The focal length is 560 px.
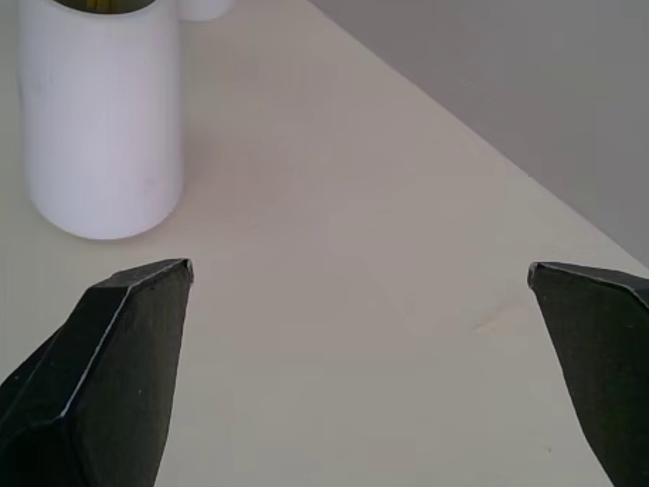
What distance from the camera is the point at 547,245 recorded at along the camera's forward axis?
1.394ft

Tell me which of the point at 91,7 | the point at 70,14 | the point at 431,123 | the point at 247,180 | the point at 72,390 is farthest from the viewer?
the point at 431,123

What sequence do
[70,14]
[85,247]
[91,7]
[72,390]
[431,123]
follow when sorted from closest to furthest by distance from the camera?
[72,390] → [70,14] → [91,7] → [85,247] → [431,123]

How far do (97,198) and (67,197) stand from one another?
1.4cm

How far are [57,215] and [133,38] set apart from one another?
117 mm

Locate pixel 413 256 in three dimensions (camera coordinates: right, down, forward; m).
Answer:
(0.060, 0.009, 0.376)

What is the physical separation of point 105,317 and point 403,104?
0.413 m

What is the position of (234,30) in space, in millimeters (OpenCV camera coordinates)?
(-70, -167, 429)

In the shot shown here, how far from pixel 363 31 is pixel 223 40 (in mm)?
133

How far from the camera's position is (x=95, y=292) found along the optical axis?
7.7 centimetres

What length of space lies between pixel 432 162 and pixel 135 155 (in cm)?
24.2

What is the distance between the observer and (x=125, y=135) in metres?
0.252

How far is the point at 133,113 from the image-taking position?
9.64 inches

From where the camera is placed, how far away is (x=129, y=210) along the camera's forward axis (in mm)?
295

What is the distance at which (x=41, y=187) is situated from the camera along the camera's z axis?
278 mm

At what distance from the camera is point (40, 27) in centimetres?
20.5

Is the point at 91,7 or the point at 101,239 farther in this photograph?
the point at 101,239

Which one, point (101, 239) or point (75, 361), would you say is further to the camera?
point (101, 239)

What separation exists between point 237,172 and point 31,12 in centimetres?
17.2

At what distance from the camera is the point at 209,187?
1.138 ft

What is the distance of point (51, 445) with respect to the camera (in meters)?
0.059

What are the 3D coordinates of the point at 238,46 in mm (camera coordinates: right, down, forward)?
(-66, -152, 423)

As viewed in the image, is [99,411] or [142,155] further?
[142,155]
